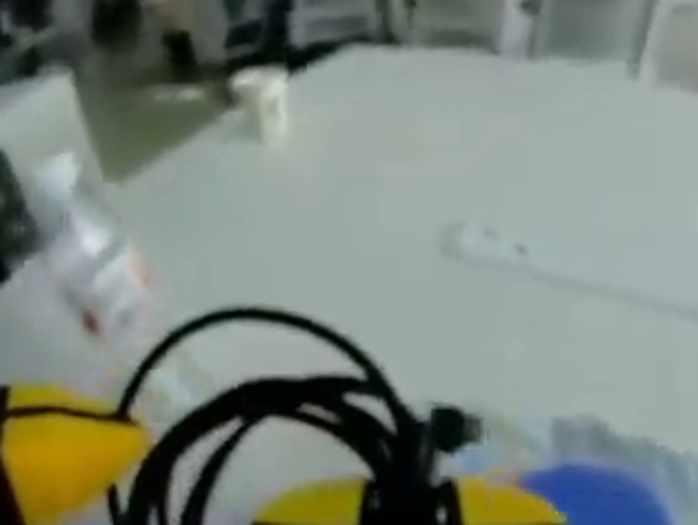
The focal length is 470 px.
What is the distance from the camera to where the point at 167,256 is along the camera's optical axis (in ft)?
1.44

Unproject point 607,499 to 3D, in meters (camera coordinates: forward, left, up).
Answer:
(0.196, -0.131, -0.124)

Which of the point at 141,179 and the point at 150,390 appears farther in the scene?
the point at 141,179

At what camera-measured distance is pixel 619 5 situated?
3.772ft

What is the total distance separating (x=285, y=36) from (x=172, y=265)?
256.5cm

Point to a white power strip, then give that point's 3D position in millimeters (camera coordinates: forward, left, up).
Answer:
[601, 276], at (341, -201, -11)

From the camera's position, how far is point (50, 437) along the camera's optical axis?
106 millimetres

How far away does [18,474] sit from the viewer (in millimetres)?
93

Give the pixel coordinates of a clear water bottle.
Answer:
(103, 263)

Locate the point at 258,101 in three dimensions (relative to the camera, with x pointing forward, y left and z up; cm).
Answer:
(59.2, 12.1, 21.1)

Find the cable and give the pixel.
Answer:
(258,408)

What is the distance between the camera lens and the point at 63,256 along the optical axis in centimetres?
23.3

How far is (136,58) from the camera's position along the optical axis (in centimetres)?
413.6

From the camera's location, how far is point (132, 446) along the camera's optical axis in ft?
0.40

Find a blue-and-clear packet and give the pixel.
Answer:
[625, 519]

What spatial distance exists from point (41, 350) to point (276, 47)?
2678mm

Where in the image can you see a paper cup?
(263,101)

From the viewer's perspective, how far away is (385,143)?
1.852ft

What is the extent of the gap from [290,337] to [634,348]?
24.7 cm

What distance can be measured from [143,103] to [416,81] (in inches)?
139.60

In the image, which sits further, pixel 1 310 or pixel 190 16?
pixel 190 16
